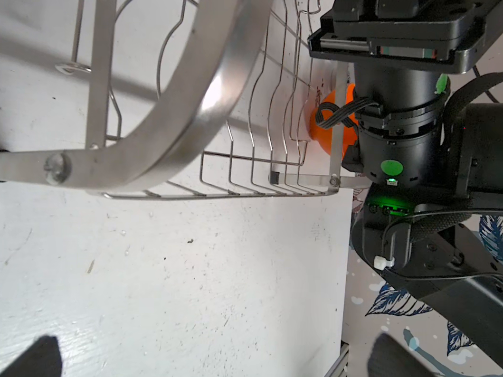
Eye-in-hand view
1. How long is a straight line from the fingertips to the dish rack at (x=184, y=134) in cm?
about 6.2 cm
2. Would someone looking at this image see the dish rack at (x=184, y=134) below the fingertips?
no
